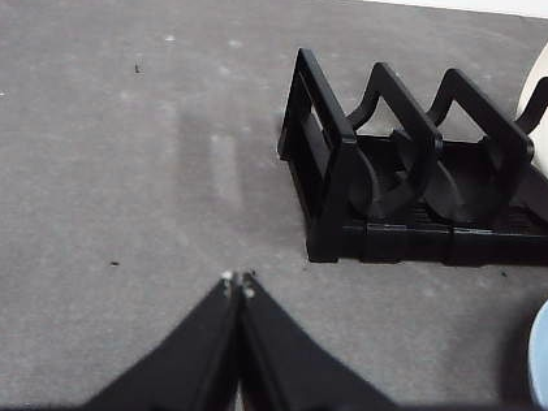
Query: How much more distant from the viewpoint is the point at (x=184, y=8) than the point at (x=100, y=285)? In centimetres, please. No need to be exact. Leave out the unit.
Result: 34
Query: depth from camera for the point at (x=415, y=18)
In centimetres, please. No need to be exact. Leave out the unit.
Result: 73
Query: Could you estimate how far the point at (x=371, y=375) is from the camera? In centimetres, please. No need to be exact. Leave out the unit.
Result: 27
Query: What depth would a depth sensor at the camera report for the point at (x=61, y=290)? In centimetres, please. No need to be exact. Leave out the unit.
Result: 27
Query: Could you estimate how far the point at (x=329, y=398) is from the camera? In centimetres, please. No need to be exact. Leave out the unit.
Result: 8
Query: How far is the point at (x=397, y=372) from where the picture was taken? In centimetres, please. No need to be exact. Leave out the unit.
Result: 27
Query: Using depth, how far is the point at (x=100, y=285) from the point at (x=415, y=18)? In centimetres, please. No need to be exact. Leave out the unit.
Result: 58
